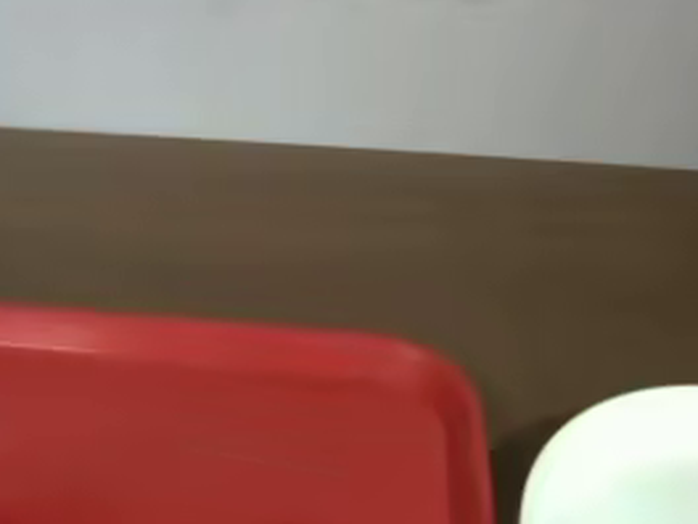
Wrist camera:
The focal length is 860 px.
The 3D distance between the point at 133,289 and the point at 331,329 comes to 10.8 centimeters.
The real-world distance between the point at 471,59 and the point at 490,46 is approximately 1.6 centimeters.
The distance from the point at 585,252 to the point at 173,308 is 24.8 centimeters.
Relative to the camera, the point at 617,123 sits at a depth of 62.7 centimeters.
Between the point at 585,252 and the point at 490,46, the one lying at greater depth is the point at 490,46.
